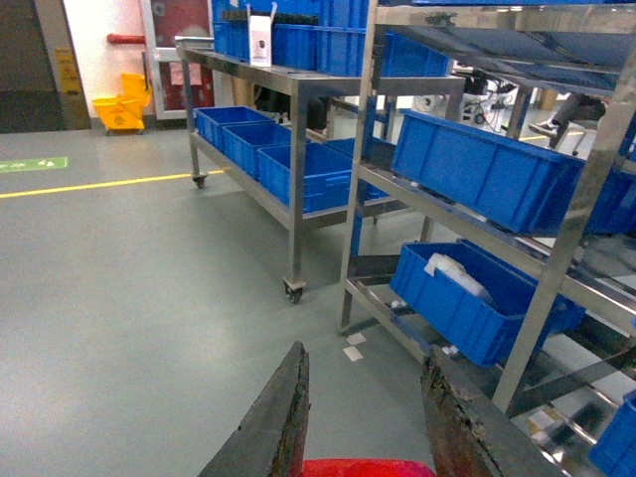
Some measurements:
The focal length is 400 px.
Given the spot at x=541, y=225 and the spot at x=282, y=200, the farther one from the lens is the spot at x=282, y=200.
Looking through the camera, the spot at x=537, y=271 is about 0.75 m away.
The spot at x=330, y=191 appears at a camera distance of 1.57 m.
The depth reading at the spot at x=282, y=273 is 1.89 m.
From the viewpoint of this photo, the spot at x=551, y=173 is 0.78 m away.
